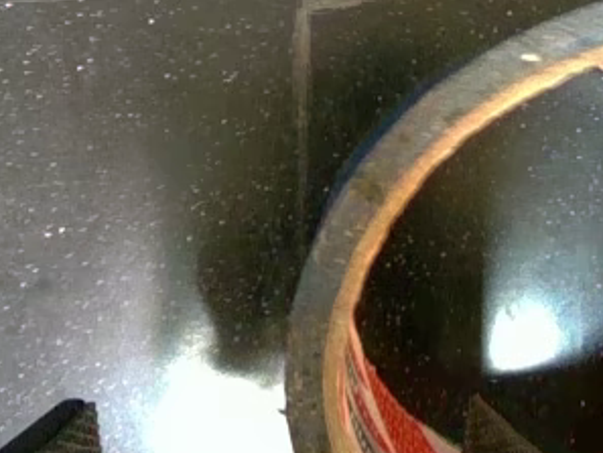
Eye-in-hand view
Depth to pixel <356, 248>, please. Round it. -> 8 centimeters.
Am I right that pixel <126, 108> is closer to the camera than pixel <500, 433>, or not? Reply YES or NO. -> NO
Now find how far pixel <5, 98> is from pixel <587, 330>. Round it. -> I get 12 centimeters.
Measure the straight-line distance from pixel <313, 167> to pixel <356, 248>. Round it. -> Roughly 6 centimeters.
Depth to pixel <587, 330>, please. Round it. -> Roughly 13 centimeters.
